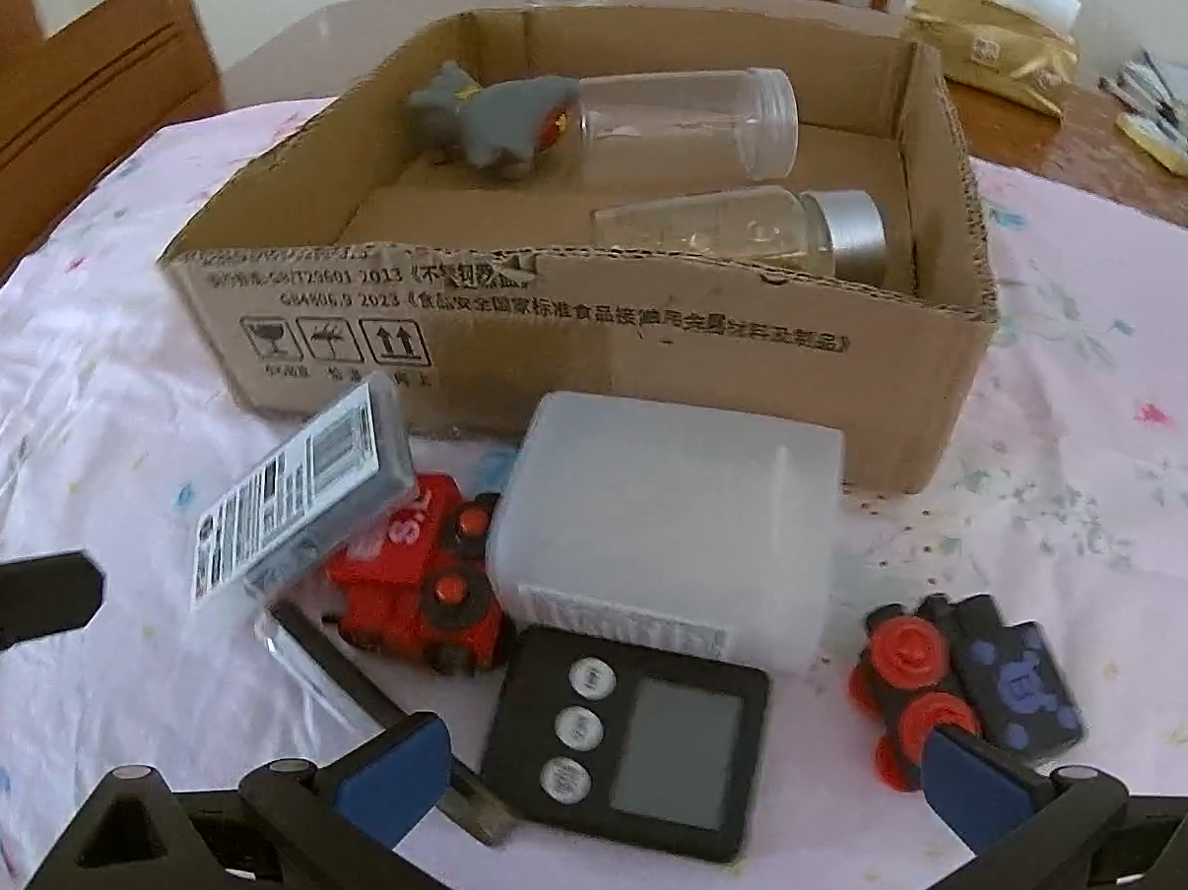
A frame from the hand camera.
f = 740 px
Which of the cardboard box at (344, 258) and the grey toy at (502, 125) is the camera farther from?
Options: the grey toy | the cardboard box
the grey toy
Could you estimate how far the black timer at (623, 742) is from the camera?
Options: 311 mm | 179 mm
179 mm
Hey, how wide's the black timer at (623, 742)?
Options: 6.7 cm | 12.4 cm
6.7 cm
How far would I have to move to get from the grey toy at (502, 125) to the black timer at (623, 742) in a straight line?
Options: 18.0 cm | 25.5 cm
25.5 cm
